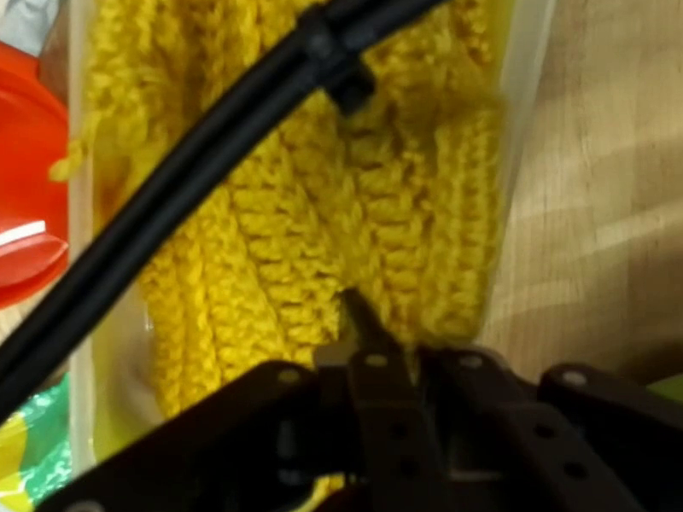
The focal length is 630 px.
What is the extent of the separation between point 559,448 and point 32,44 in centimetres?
19.3

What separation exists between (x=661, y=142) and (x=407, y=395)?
0.191 m

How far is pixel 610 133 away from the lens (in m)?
0.249

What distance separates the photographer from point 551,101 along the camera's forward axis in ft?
0.788

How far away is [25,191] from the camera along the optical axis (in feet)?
0.661

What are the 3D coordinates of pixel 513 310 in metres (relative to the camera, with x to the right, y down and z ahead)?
(0.069, 0.022, 0.262)

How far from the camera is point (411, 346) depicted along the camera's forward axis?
0.483ft

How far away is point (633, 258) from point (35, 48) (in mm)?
237

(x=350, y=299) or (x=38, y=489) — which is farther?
(x=38, y=489)

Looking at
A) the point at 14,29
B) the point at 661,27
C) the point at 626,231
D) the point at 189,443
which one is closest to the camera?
the point at 189,443

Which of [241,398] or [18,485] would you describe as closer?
[241,398]

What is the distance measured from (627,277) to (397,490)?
215mm

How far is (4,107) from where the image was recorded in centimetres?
19.4

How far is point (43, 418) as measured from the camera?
20.3cm

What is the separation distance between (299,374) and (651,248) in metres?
0.199

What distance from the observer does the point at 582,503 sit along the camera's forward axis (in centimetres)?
8.3

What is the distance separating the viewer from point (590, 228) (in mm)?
258

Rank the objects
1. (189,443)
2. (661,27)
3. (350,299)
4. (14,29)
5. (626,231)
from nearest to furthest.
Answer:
(189,443) → (350,299) → (14,29) → (661,27) → (626,231)

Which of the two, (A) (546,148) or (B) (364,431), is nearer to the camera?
(B) (364,431)

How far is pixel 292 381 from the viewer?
0.117m

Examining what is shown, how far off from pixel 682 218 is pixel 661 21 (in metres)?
0.077

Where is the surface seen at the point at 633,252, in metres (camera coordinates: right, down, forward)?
(0.117, -0.001, 0.265)

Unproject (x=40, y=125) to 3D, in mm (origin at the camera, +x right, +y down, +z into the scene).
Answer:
(-99, -43, 198)
